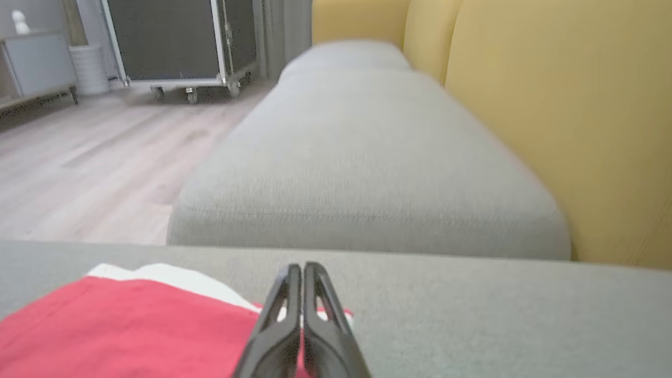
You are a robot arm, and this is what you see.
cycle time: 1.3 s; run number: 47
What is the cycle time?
The cycle time is 1.3 s.
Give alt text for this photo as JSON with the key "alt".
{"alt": "A gripper over a red and white cloth on a grey surface, with a grey and yellow sofa behind"}
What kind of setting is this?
An indoor room with a sofa
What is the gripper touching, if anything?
Apparently the red and white cloth
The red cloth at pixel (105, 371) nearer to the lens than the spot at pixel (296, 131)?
Yes.
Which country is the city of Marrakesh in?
Marrakesh is in Morocco.
